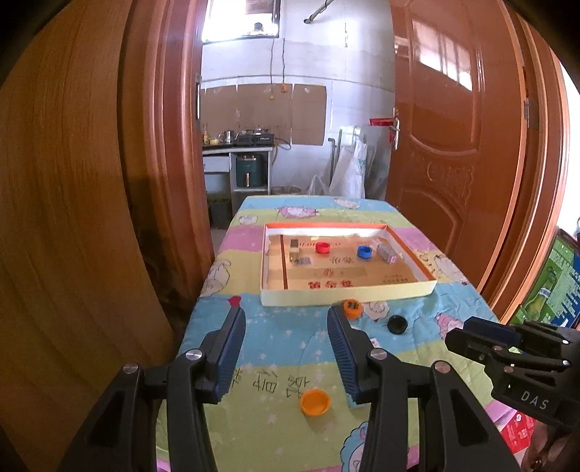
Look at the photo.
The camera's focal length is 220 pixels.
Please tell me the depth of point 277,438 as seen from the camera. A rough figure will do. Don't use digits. Sixteen centimetres
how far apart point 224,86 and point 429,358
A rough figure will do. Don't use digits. Two hundred fifty-two centimetres
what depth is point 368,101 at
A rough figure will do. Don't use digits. One hundred eighty-five centimetres
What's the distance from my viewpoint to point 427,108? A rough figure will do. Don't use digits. Seventy centimetres
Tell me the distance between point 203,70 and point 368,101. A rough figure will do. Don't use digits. One hundred seventy-eight centimetres
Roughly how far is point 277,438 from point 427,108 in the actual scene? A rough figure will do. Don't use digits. One hundred eighteen centimetres
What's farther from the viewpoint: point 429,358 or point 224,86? Point 224,86
